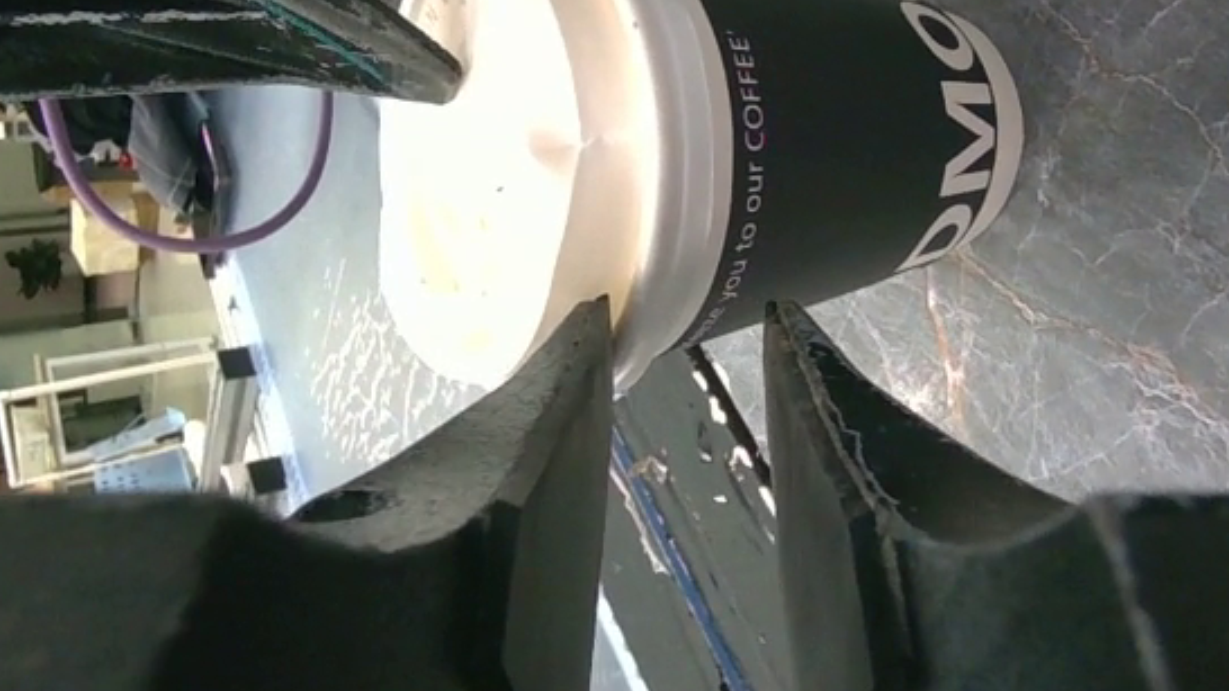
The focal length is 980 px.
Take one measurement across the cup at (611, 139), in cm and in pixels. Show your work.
Real size ~ 13.2 cm
Endpoints: (380, 136), (1020, 146)
Apparent size = sqrt((1020 - 380)**2 + (146 - 136)**2) = 640 px
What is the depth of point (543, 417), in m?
0.095
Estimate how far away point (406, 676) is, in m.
0.052
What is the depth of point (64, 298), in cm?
483.5
